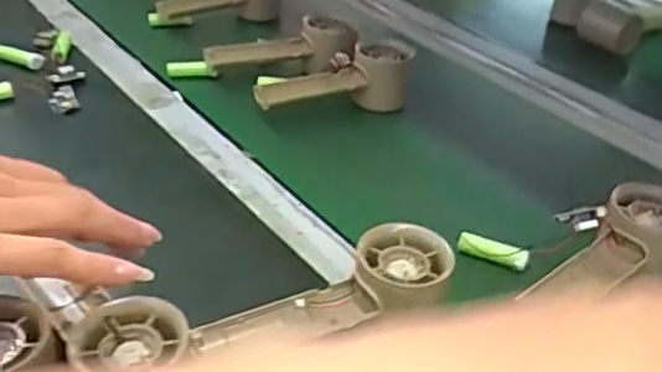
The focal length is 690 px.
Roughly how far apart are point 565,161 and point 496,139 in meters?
0.081

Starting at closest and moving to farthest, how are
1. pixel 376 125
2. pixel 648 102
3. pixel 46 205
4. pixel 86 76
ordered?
pixel 46 205
pixel 86 76
pixel 376 125
pixel 648 102

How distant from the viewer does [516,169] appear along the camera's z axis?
78.8cm

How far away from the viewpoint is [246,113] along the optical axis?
0.771 m

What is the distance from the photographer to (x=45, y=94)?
641 mm

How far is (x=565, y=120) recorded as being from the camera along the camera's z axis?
73.5 cm

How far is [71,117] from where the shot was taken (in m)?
0.618

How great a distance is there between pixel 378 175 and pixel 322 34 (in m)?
0.200

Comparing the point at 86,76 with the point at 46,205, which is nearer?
the point at 46,205

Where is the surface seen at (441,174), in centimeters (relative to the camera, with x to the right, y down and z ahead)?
(13.1, -1.4, 81.6)

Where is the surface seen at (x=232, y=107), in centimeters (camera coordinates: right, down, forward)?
(-11.0, -8.8, 76.9)

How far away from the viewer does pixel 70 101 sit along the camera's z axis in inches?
25.03

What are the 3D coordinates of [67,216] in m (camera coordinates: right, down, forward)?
(-0.121, 0.014, 0.317)

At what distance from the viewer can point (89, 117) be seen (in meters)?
0.623

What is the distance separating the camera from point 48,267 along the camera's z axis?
0.295m

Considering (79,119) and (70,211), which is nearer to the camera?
(70,211)

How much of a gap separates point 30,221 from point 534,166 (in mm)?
597

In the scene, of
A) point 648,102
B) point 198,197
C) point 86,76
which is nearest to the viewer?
point 198,197

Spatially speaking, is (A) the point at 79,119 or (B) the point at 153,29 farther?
(B) the point at 153,29

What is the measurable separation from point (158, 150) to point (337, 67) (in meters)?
0.203

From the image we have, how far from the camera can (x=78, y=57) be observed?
690 mm

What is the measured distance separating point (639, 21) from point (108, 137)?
627 mm

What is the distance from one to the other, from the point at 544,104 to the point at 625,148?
99mm
